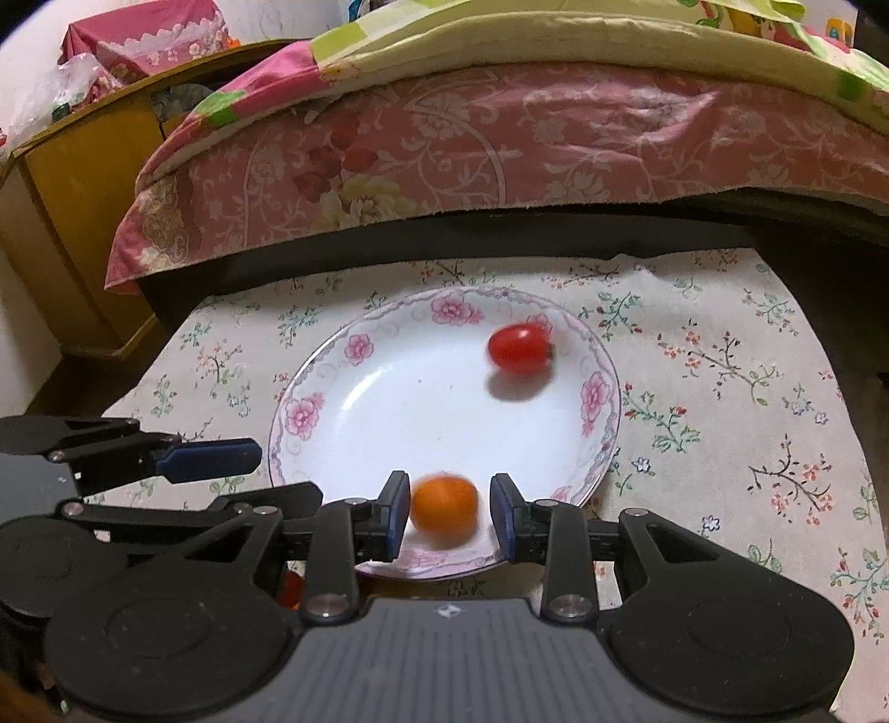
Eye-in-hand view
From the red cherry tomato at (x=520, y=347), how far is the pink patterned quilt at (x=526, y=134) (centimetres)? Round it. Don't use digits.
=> Seventeen centimetres.
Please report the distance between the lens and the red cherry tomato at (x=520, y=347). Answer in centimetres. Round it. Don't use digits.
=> Twenty-two centimetres.
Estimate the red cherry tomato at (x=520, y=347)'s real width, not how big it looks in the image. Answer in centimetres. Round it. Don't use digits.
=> Three centimetres.
